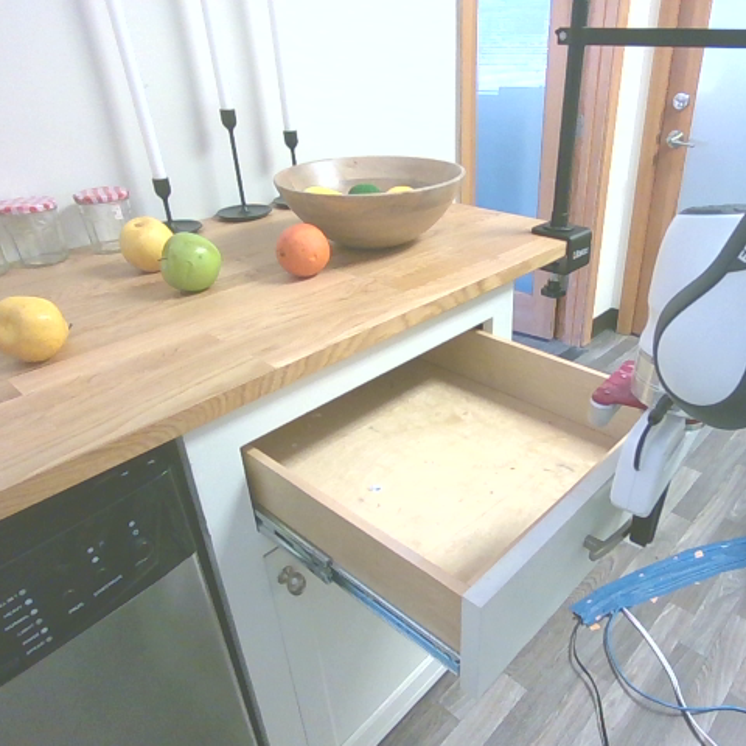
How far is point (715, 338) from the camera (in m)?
0.389
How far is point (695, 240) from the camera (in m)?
0.482
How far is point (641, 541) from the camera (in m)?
0.635
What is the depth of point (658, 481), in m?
0.534
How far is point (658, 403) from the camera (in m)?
0.521
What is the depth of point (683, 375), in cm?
41.2
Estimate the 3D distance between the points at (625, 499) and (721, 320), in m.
0.198
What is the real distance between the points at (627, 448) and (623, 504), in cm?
5.1
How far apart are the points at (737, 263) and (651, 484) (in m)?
0.211
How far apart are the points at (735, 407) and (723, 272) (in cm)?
8.8
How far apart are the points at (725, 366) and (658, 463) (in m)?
0.149
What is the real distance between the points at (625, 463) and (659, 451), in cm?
3.0
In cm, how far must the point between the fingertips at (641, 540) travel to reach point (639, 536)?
1.3
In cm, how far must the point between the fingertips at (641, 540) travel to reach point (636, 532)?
1.7
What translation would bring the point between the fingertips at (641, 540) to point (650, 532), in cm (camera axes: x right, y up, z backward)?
0.2, 1.4, 2.2
